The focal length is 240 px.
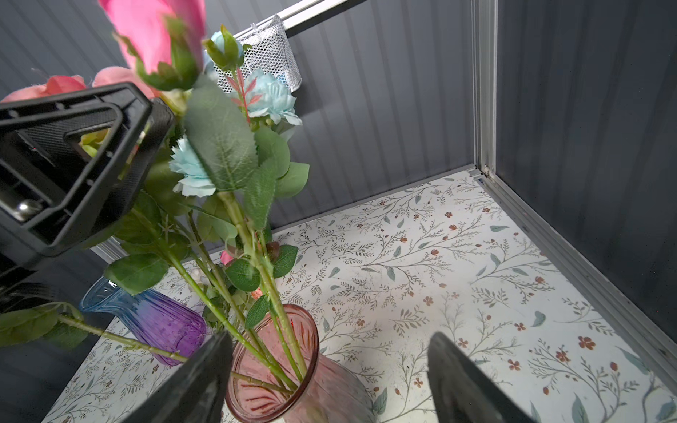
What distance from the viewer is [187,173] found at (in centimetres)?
18.2

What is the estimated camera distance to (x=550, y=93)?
16.19 inches

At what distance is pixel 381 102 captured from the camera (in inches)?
23.65

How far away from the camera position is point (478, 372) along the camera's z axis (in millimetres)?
73

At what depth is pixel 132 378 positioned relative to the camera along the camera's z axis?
0.539 metres

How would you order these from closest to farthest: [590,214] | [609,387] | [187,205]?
1. [187,205]
2. [609,387]
3. [590,214]

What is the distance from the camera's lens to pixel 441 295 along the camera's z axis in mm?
445

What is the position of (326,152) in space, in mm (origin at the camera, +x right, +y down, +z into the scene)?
(-35, -152, 669)

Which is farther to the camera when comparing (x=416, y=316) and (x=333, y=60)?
(x=333, y=60)

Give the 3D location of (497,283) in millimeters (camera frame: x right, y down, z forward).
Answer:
(268, 115, 428)

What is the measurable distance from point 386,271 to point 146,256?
42.1 cm

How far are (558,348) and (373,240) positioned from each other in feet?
1.142

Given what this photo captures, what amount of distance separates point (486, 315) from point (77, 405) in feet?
2.872

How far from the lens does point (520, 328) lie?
37.1 cm

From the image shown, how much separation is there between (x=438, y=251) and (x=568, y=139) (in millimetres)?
270

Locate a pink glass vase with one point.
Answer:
[335, 390]

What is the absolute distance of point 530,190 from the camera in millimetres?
550

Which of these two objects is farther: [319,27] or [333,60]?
[333,60]
